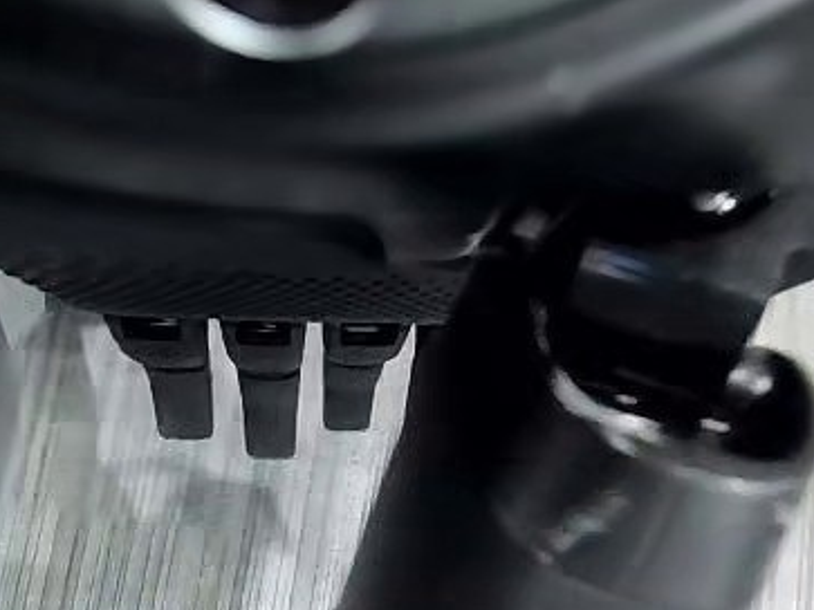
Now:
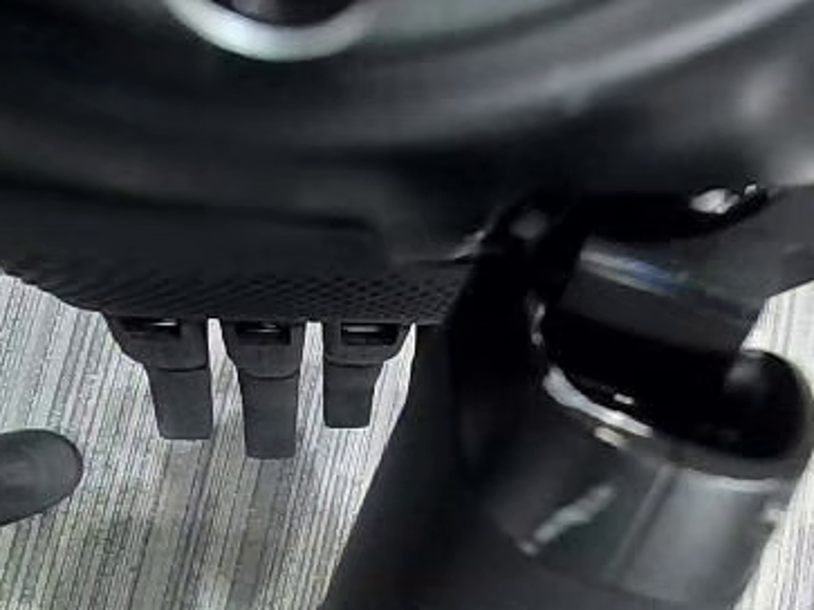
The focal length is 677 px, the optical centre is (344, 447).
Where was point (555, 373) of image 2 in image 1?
on the gripper
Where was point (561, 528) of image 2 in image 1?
on the gripper
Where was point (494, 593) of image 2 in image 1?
on the gripper
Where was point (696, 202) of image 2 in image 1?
on the gripper
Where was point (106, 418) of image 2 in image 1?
hidden
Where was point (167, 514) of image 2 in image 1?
hidden
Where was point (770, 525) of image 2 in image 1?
on the gripper
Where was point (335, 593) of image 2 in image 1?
on the gripper
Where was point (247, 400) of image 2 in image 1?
on the gripper
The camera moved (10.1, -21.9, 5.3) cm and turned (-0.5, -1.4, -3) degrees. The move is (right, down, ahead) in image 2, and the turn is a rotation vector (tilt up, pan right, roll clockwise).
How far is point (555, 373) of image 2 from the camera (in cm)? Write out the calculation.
In image 1: it moves with the camera, so can't triangulate
Estimated depth ≈ 5.5 cm
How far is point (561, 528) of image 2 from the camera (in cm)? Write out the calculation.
In image 1: it moves with the camera, so can't triangulate
Estimated depth ≈ 5.7 cm
